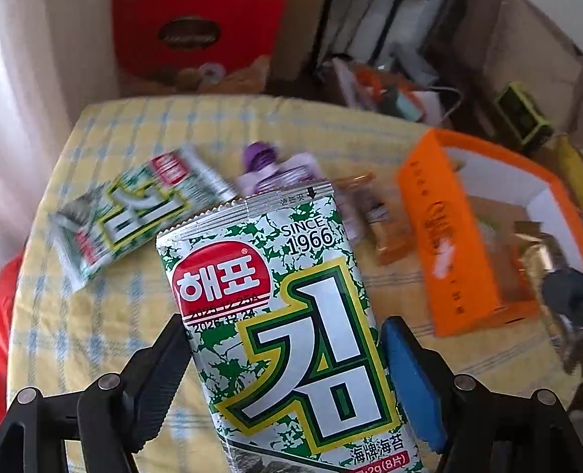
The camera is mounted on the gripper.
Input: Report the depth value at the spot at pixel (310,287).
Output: Around 4.4 in.
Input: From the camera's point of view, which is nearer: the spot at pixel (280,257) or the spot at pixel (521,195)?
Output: It's the spot at pixel (280,257).
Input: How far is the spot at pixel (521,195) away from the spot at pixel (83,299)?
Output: Close to 19.9 in.
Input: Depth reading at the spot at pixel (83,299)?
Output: It's about 7.3 in away.
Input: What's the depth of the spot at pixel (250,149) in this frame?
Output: It's roughly 10.3 in from the lens.
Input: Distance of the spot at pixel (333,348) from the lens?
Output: The depth is 4.1 in.
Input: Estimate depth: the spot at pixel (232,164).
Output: Estimated at 10.9 in.
